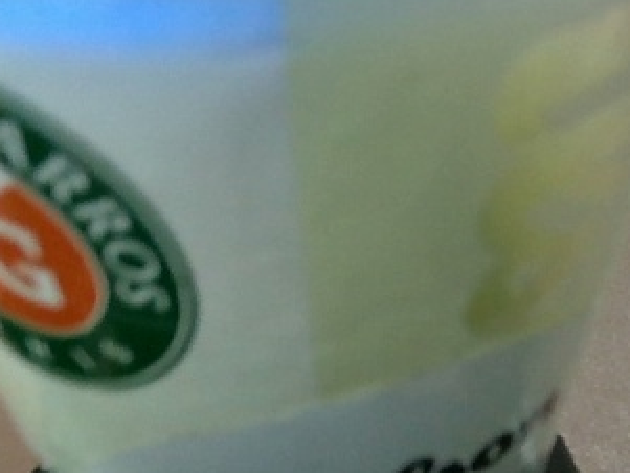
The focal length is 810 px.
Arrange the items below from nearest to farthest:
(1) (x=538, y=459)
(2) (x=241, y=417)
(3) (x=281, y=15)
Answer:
(3) (x=281, y=15), (2) (x=241, y=417), (1) (x=538, y=459)

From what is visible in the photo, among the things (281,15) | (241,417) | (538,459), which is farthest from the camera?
(538,459)

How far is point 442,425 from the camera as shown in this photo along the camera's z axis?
70mm

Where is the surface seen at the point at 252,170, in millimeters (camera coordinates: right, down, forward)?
(-5, -5, 63)

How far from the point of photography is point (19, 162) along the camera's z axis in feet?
0.206

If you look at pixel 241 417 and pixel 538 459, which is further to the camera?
pixel 538 459

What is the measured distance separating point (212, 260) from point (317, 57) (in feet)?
0.062

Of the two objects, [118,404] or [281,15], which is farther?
[118,404]

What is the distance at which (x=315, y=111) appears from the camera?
6.1cm

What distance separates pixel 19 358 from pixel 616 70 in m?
0.061

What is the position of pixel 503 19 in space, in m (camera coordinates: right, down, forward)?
(0.015, -0.017, 0.063)

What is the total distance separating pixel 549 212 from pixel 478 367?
14 mm

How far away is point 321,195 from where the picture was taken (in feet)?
0.213

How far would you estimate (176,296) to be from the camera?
0.226 ft

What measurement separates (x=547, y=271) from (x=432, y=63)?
1.9cm

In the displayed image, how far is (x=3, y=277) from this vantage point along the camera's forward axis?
0.072 m

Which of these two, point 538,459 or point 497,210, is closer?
point 497,210

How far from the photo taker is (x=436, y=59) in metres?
0.062

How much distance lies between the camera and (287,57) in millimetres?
59

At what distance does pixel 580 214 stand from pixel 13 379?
0.189 feet

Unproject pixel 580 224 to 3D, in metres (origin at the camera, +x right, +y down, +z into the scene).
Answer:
(0.023, -0.001, 0.070)

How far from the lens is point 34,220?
6.6 cm
